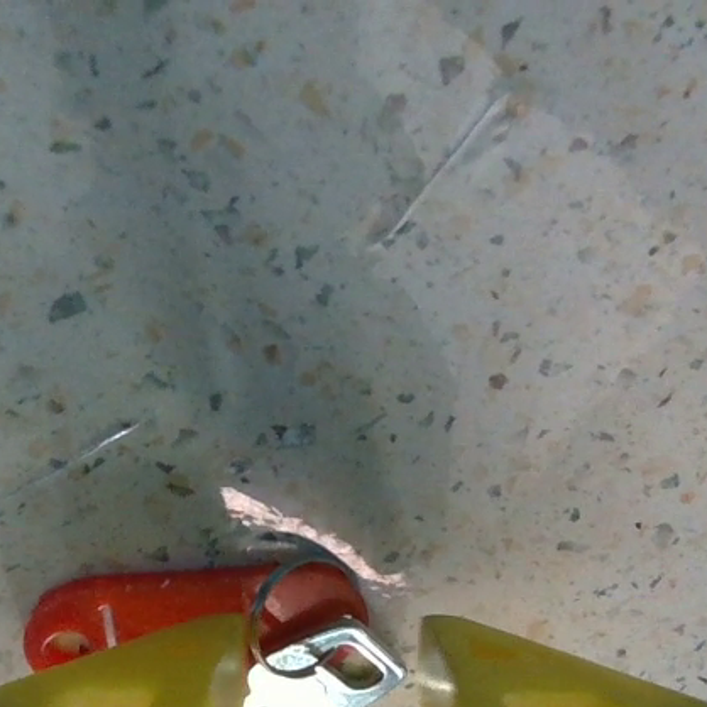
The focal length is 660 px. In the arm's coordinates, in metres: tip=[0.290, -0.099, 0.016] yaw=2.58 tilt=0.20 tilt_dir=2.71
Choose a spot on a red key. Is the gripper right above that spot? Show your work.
Red key: pixel (146, 613)
Where the gripper would land: (328, 632)
Error right in the picture ~ -0.025 m
Error up in the picture ~ 0.006 m
Picture right, in the arm's axes = (cos(yaw), sin(yaw)) = (cos(2.58), sin(2.58)) = (-0.846, 0.533)
Picture up, in the arm's axes = (-sin(yaw), cos(yaw)) = (-0.533, -0.846)
Move = error right * picture right + error up * picture up = -0.025 * (-0.846, 0.533) + 0.006 * (-0.533, -0.846) = (0.018, -0.018) m
Target = tip + move = (0.290, -0.099) + (0.018, -0.018) = (0.308, -0.117) m
Distance to move = sqrt(0.018**2 + (-0.018)**2) = 0.025 m
Lined up (within 0.02 m)? 0.025 >= 0.02, so no
